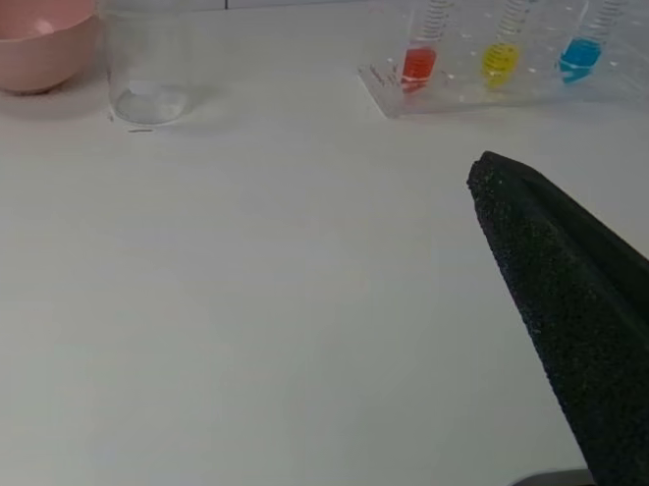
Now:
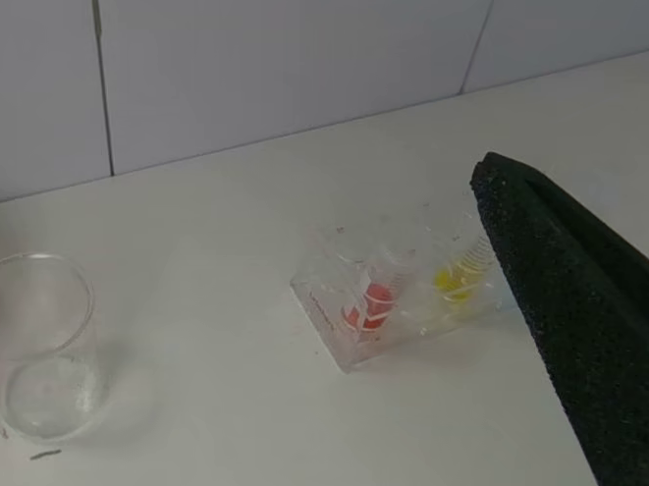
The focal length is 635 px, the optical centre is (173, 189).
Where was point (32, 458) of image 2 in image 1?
[130, 131]
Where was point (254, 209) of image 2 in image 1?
[339, 29]
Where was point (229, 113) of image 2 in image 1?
out of view
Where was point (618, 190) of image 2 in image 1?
out of view
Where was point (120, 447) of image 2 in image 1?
[195, 136]
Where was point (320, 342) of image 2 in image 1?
[374, 103]
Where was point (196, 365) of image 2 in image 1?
[266, 104]
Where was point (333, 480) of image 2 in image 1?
[361, 172]
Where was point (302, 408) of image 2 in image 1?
[347, 134]
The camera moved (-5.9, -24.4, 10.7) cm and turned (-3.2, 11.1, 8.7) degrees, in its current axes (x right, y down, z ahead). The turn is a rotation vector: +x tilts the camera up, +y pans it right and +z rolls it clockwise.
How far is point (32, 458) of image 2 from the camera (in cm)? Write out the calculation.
In image 1: (130, 131)
Lens distortion: small
Corrected for the turn = (130, 131) rotated by (3.2, -11.1, -8.7) degrees = (-9, 110)
Shift in y = 110 − 458 = -348 px
Pixels from centre = 110 − 189 = -79 px
Depth = (focal length × move down − pixels from centre × move ahead) / shift = (635 × (-24.4) − (-79) × 10.7) / (-348) = (-15494 − (-845.3)) / (-348) = -14648.7 / (-348) = 42.1 cm
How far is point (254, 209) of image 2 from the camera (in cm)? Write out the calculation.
In image 1: (339, 29)
Lens distortion: small
Corrected for the turn = (339, 29) rotated by (3.2, -11.1, -8.7) degrees = (186, -18)
Shift in y = -18 − 209 = -227 px
Pixels from centre = -18 − 189 = -207 px
Depth = (focal length × move down − pixels from centre × move ahead) / shift = (635 × (-24.4) − (-207) × 10.7) / (-227) = (-15494 − (-2214.9)) / (-227) = -13279.1 / (-227) = 58.5 cm
